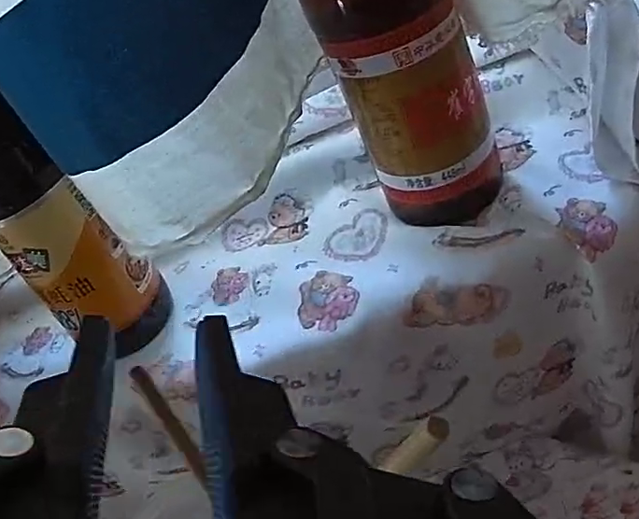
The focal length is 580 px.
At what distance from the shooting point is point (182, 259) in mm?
327

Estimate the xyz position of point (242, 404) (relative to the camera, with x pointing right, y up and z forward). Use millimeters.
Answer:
(-12, -24, 91)

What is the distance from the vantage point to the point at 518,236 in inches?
9.71

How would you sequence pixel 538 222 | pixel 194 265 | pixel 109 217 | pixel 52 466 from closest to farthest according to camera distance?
pixel 52 466, pixel 109 217, pixel 538 222, pixel 194 265

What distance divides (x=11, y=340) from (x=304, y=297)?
0.653 feet

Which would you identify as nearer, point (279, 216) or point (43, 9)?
point (43, 9)

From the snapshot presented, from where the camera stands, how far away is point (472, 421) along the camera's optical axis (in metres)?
0.304

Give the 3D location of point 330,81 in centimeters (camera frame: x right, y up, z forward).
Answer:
(0.9, 10.6, 33.6)

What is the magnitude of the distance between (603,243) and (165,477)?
248 mm

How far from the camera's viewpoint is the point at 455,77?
22.9 centimetres

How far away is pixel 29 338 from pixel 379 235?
0.221 m

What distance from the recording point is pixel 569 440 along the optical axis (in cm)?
32.0

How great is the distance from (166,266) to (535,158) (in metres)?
0.215

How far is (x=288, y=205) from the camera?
1.074ft

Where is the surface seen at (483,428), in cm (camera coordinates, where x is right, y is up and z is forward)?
(9.8, -9.7, 31.1)

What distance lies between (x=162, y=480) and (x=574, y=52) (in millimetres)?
316

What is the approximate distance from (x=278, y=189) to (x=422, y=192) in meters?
0.098

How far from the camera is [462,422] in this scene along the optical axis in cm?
30.3

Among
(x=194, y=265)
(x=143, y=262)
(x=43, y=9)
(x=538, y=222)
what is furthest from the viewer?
(x=194, y=265)

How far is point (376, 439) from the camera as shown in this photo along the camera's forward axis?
0.970ft

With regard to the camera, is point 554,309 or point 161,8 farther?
point 554,309

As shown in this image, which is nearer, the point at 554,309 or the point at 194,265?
the point at 554,309

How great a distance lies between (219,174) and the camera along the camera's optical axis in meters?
0.206
